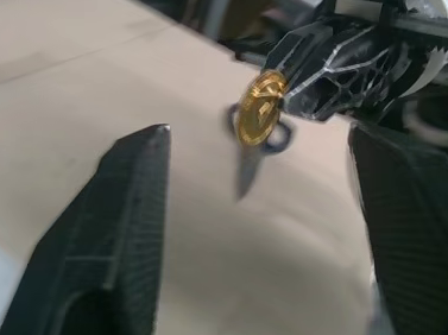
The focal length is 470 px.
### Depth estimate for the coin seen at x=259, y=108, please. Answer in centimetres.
Maybe 12.0 cm.

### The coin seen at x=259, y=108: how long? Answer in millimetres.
Approximately 22 mm.

